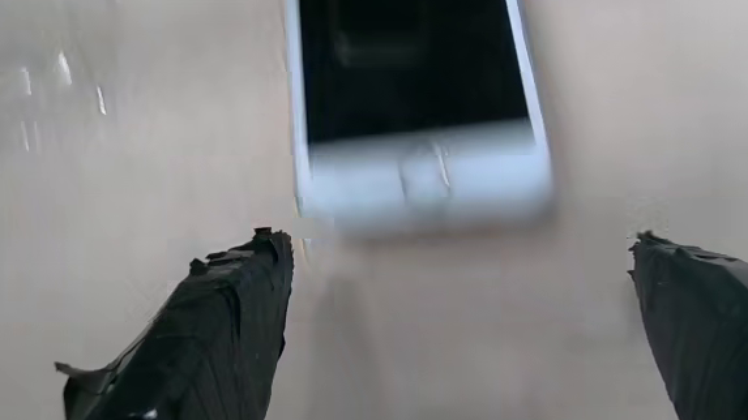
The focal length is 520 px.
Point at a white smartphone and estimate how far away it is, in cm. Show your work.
Position in the image: (419, 132)
Edges: (289, 72), (529, 56)
Size in pixels = sqrt((529 - 289)^2 + (72 - 56)^2) = 241 px
Actual size ≈ 5.9 cm
Distance from the camera = focal length * actual size / size in pixels = 520 * 5.9 / 241 = 12.7 cm
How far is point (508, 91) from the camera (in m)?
0.12
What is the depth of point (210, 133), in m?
0.14
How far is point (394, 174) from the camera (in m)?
0.12
